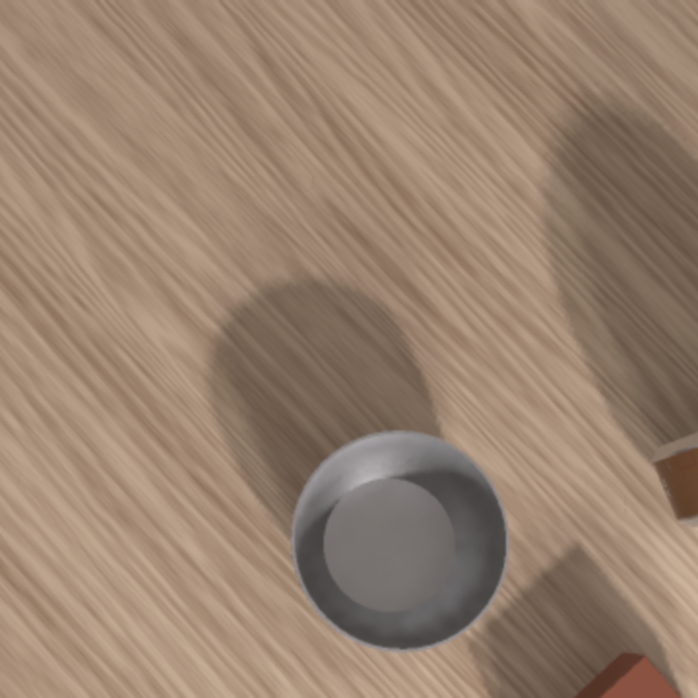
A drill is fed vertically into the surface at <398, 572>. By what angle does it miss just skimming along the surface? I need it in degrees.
90
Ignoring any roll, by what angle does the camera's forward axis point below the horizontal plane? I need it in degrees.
77
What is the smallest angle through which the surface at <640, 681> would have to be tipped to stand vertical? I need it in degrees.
90
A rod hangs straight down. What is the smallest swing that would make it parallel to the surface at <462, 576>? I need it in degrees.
38
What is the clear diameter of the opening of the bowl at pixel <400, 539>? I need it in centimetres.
8.4
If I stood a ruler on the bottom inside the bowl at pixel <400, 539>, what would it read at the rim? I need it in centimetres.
3.9
